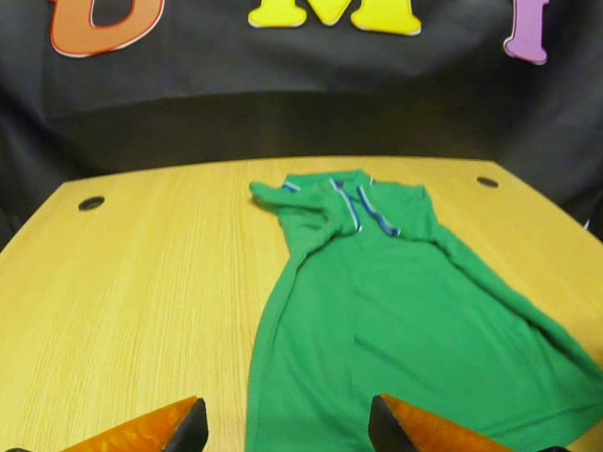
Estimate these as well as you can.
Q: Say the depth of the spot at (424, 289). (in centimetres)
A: 32.3 centimeters
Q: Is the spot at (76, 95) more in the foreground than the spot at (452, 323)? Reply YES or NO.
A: NO
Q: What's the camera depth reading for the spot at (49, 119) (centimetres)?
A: 45.7 centimeters
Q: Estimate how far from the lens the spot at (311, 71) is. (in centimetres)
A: 53.0 centimeters
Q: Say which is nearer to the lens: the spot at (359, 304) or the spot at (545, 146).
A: the spot at (359, 304)
